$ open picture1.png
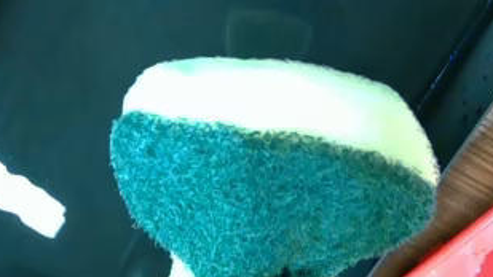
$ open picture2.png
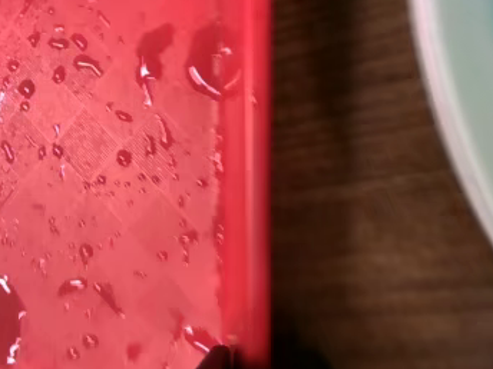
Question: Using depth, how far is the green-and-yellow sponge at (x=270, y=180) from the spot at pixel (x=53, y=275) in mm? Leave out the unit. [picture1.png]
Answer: 192

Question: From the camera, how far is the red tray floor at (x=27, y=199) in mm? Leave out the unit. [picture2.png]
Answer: 106

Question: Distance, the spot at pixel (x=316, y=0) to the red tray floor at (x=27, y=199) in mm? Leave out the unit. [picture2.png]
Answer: 75

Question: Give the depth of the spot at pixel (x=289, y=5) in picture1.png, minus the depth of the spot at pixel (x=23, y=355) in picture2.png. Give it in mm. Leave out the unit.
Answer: 87

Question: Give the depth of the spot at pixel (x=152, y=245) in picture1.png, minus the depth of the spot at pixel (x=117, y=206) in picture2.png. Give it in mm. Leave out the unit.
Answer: 127

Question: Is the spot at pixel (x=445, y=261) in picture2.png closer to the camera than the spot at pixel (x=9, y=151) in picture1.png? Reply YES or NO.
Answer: YES

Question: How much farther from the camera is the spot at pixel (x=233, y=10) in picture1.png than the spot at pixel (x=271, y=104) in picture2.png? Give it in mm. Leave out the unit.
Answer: 106

